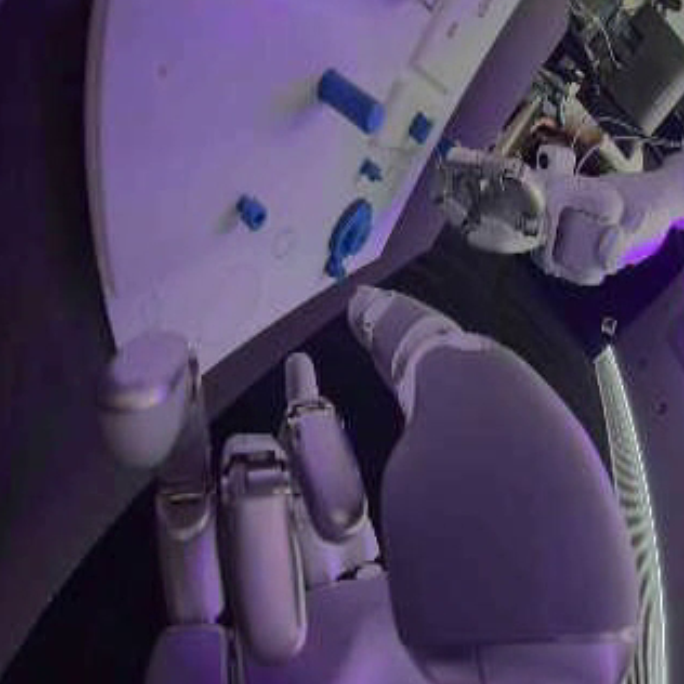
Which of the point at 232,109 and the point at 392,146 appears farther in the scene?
the point at 392,146

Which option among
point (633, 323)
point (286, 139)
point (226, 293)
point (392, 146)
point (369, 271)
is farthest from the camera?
point (633, 323)

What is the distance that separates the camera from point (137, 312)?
14.1cm

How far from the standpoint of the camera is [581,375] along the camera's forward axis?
198.8cm

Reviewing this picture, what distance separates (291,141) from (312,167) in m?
0.04

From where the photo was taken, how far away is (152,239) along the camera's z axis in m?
0.12

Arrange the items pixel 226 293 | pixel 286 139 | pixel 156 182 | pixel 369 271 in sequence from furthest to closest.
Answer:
pixel 369 271, pixel 226 293, pixel 286 139, pixel 156 182

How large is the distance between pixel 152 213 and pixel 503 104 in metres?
0.61

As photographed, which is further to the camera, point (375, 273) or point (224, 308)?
point (375, 273)

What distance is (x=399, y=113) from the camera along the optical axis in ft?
0.77

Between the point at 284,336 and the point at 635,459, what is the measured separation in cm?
205.9

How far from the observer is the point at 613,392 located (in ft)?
5.55

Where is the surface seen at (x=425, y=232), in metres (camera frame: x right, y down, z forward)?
(0.187, -0.208, 0.652)

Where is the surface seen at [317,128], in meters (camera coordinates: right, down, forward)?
(-0.018, -0.109, 0.173)

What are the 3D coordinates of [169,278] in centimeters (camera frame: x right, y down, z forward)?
(-9.3, -3.0, 14.6)

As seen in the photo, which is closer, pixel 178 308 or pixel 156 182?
pixel 156 182

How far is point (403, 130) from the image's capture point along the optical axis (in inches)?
10.30

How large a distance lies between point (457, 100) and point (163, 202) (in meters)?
0.35

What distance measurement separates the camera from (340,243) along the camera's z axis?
303mm

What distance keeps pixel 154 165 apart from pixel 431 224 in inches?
25.08

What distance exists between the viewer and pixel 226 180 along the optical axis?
0.14m

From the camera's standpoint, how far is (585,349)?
2.32 meters

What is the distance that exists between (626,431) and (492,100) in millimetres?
2054
